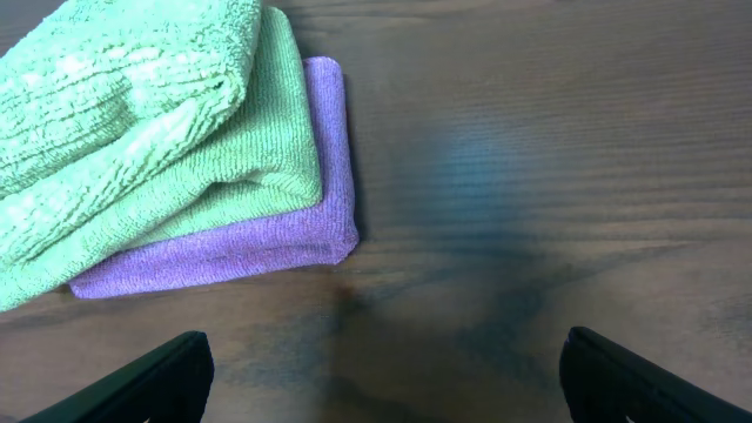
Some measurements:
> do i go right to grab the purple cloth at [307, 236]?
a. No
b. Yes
a
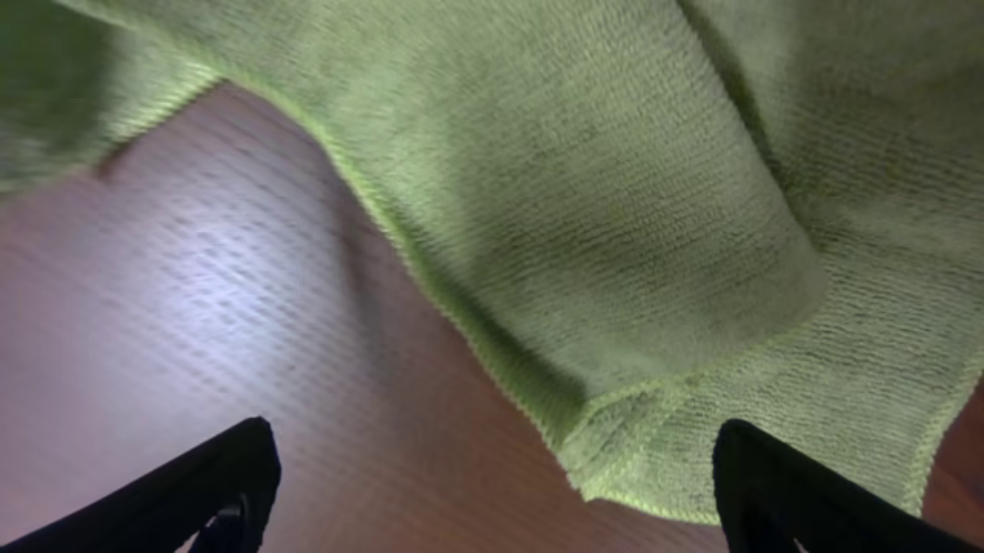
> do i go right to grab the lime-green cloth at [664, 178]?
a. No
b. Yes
b
